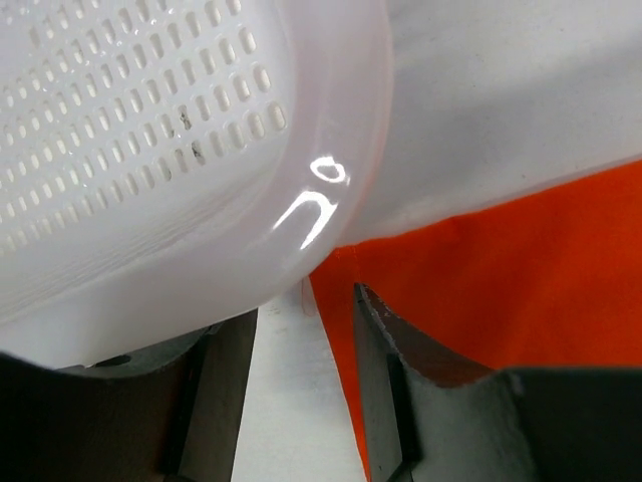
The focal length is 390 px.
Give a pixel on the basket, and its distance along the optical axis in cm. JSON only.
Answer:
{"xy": [151, 151], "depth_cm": 17.9}

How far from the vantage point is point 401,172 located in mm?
151

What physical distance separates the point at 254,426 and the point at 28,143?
18.1 centimetres

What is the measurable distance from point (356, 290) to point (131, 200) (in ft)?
0.40

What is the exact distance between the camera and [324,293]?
168 mm

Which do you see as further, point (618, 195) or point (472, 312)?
point (472, 312)

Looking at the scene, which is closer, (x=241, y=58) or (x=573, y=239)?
(x=573, y=239)

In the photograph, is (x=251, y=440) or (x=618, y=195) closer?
(x=618, y=195)

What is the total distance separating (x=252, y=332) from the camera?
13.9 centimetres

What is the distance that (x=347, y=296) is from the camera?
166 millimetres

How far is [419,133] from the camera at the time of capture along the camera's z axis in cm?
14.7

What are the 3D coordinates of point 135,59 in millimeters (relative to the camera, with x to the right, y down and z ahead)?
(-81, -81, 171)

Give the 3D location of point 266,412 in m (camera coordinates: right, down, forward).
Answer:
(-0.025, 0.081, 0.187)

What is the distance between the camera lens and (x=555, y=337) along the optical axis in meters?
0.15

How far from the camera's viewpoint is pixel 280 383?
183 mm

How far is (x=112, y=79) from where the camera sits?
0.577 ft

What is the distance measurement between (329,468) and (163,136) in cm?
17.2
